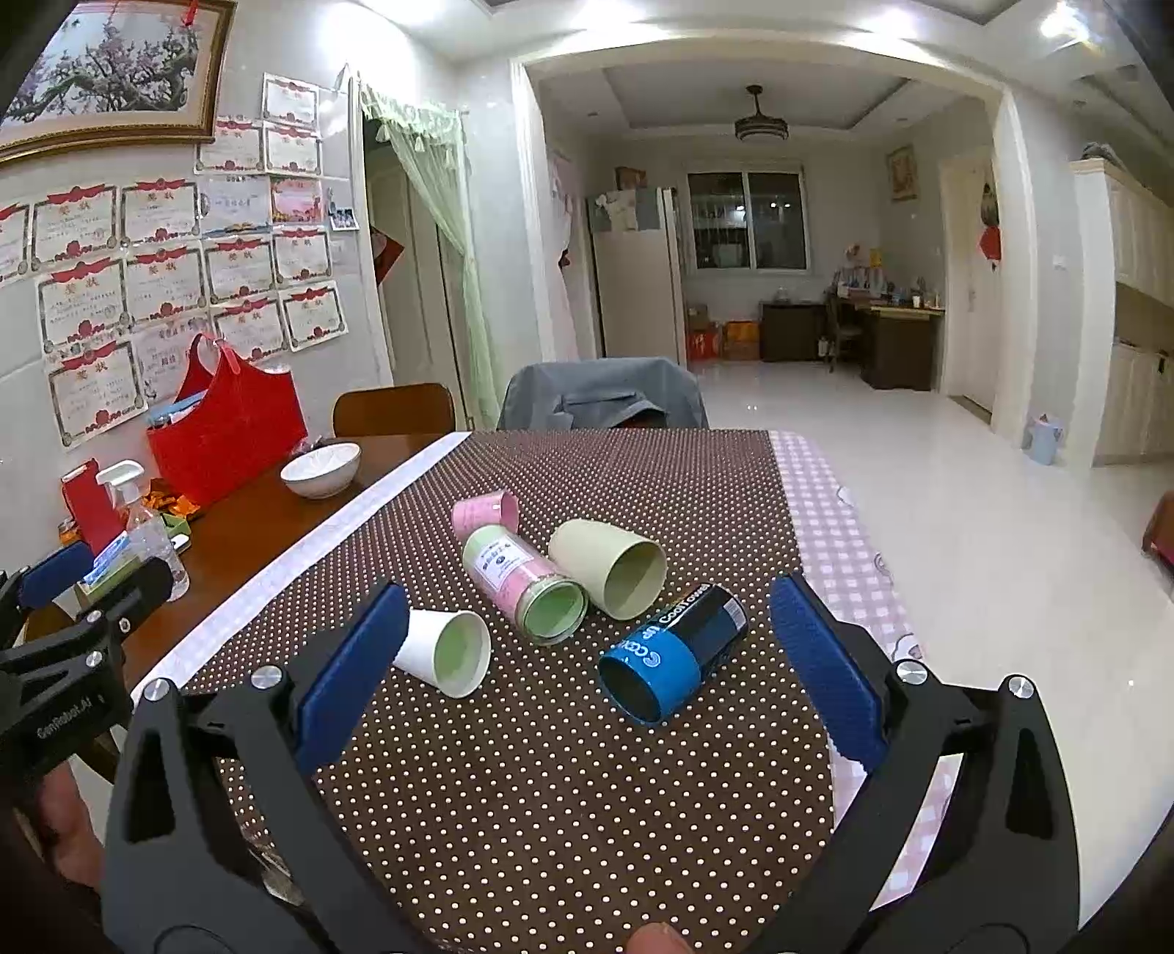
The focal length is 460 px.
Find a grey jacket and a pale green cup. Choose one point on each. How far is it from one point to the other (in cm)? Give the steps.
Grey jacket: pixel (560, 395), depth ≈ 112.5 cm
Pale green cup: pixel (633, 564), depth ≈ 42.9 cm
Gap in the image plane ≈ 27.9 cm
Depth gap = 112.5 − 42.9 = 69.6 cm
Straight-line distance = √(gap in the image plane² + depth gap²) = √(27.9² + 69.6²) = 75.0 cm
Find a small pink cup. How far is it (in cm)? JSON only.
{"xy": [491, 508], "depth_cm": 52.0}
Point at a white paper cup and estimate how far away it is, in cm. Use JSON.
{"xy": [446, 650], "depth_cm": 33.0}
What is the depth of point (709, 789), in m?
0.229
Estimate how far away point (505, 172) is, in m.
2.142
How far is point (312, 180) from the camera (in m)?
1.144
